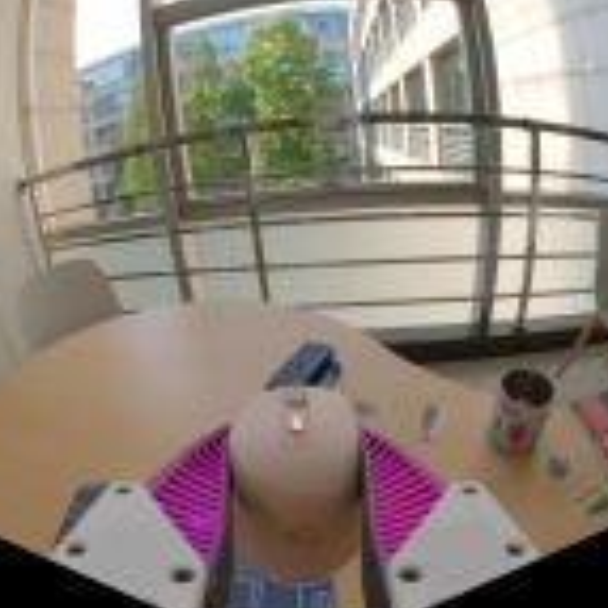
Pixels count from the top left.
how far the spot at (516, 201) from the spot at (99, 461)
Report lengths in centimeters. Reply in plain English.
Measured point to point, the spot at (516, 201) and the spot at (99, 461) are 181.2 centimeters apart.
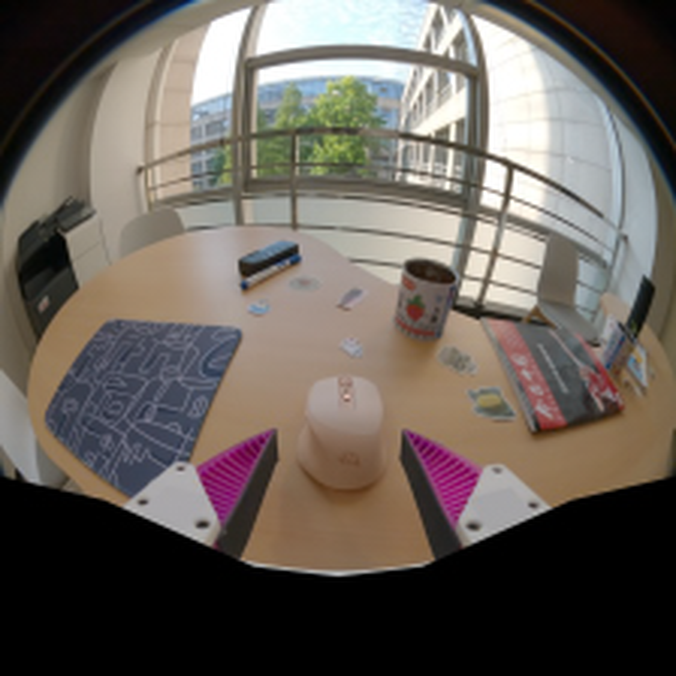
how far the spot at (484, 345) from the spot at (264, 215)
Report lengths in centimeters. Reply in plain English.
Measured point to point, the spot at (484, 345) and the spot at (264, 215) are 171.2 centimeters apart.
